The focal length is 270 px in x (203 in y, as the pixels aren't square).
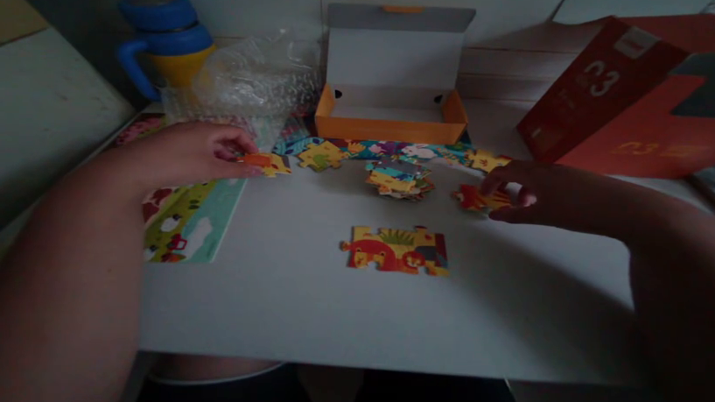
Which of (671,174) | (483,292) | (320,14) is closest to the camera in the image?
(483,292)

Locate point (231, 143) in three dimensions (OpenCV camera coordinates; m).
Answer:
(-0.161, -0.096, 0.329)

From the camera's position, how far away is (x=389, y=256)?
0.320 meters

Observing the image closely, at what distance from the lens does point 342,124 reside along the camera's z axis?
378 millimetres

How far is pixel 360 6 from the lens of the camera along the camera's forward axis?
31.1cm

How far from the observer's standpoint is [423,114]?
1.513 feet

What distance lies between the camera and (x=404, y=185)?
1.053ft

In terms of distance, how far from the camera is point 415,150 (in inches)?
16.00

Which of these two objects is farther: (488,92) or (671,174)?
(488,92)

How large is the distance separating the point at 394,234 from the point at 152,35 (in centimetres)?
49.3

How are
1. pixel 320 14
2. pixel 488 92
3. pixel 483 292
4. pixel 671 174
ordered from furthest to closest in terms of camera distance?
pixel 488 92, pixel 671 174, pixel 320 14, pixel 483 292

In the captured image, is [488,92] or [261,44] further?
[488,92]

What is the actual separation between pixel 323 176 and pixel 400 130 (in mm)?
143

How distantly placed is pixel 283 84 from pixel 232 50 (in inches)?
3.27

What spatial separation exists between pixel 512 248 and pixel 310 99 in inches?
15.28

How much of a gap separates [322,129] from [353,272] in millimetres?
250

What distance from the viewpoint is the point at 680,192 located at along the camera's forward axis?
1.291 feet

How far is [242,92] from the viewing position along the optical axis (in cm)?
31.9

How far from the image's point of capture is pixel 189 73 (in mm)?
374

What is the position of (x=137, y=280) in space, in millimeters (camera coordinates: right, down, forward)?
(-189, 87, 257)

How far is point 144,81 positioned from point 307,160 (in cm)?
29.1

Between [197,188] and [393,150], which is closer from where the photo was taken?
[197,188]

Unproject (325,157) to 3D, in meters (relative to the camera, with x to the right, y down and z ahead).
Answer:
(-0.047, -0.085, 0.390)
